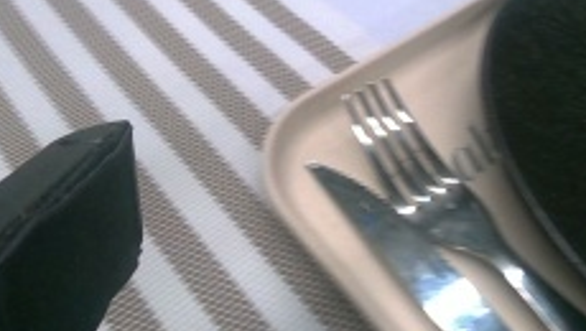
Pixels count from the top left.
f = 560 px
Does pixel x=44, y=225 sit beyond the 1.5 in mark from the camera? yes
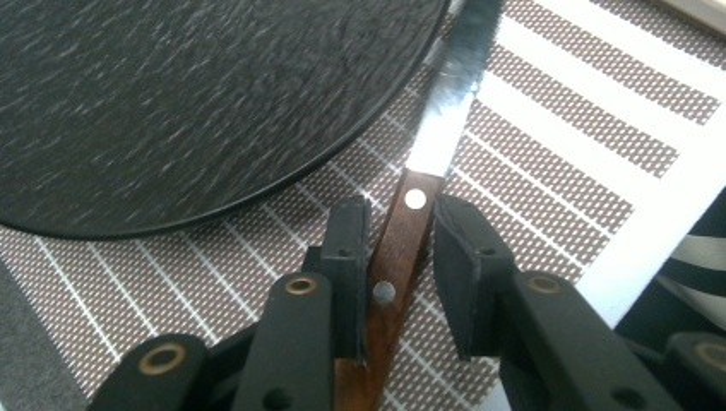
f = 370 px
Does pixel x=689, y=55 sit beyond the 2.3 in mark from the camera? yes
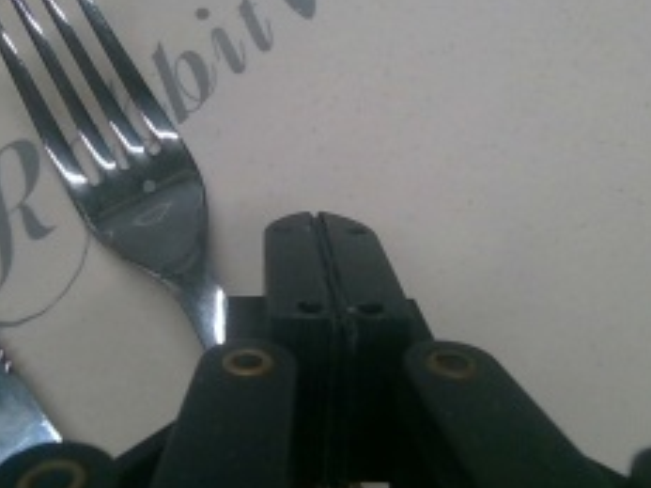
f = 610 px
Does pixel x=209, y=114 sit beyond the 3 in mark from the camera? yes
